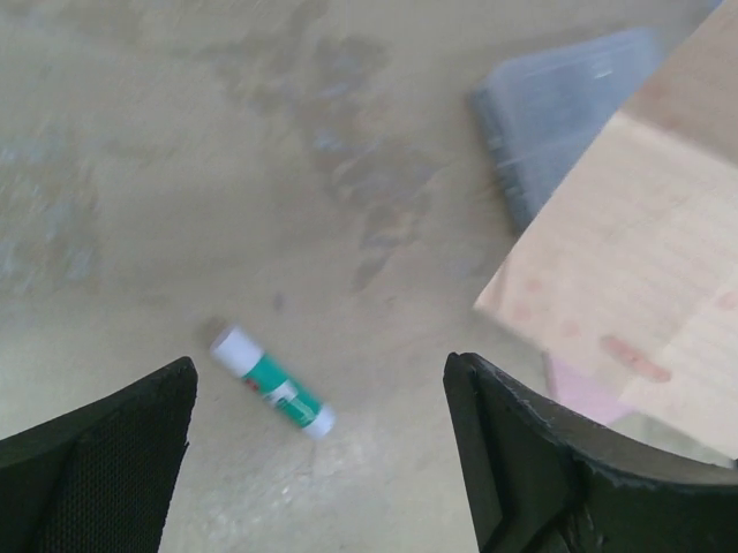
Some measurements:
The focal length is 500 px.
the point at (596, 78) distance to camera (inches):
16.2
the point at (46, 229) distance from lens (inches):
9.2
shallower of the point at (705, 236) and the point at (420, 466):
point at (705, 236)
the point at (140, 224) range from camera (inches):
10.0
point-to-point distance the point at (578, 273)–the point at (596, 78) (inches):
11.1
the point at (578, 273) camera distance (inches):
8.0
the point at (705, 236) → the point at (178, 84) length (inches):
10.3
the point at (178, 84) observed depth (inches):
10.7
